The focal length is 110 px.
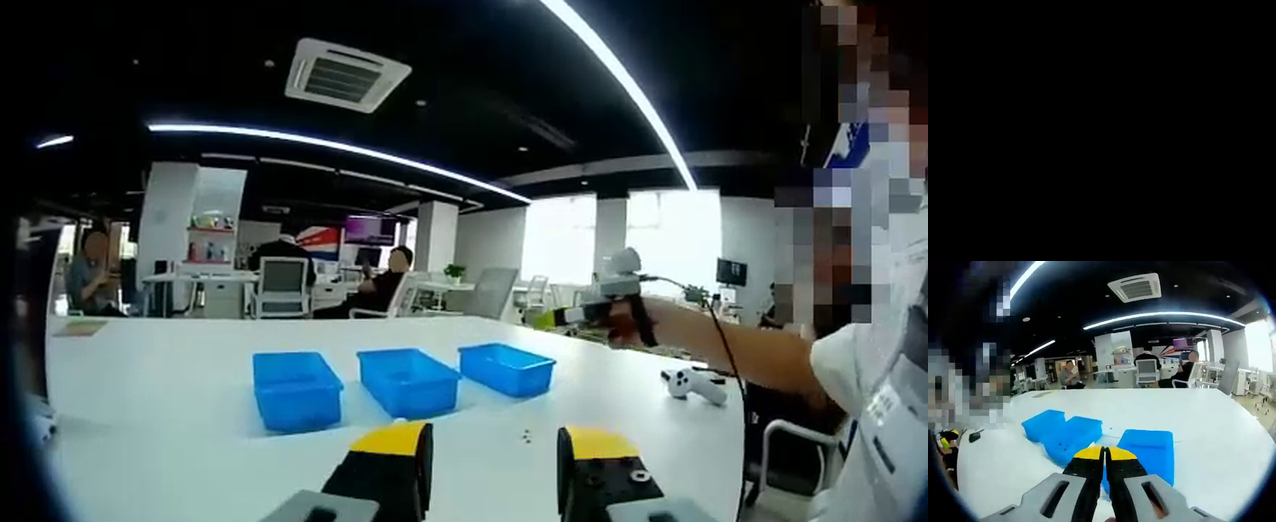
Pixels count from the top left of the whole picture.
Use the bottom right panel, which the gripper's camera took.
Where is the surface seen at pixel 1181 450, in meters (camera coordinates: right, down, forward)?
(0.205, 0.152, 0.228)

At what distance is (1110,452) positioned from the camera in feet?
0.308

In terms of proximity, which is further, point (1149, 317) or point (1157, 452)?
point (1149, 317)

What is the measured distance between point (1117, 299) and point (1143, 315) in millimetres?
1184

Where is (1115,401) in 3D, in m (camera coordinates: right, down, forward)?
(0.065, 0.056, 0.680)

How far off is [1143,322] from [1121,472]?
4.783 meters

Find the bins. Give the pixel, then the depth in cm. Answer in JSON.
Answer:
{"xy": [1145, 453], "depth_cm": 24.8}

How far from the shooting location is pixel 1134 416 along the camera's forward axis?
466 millimetres

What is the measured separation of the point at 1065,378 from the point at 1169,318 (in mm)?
4082

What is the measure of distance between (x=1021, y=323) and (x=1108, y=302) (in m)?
2.423

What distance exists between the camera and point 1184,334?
12.387ft

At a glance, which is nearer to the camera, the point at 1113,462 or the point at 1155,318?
the point at 1113,462

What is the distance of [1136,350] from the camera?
15.438 ft

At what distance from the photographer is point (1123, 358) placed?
370.7cm

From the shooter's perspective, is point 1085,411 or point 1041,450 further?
point 1085,411

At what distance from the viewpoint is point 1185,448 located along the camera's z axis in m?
0.226

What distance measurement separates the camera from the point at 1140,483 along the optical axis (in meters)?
0.050

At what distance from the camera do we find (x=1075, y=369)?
2811mm
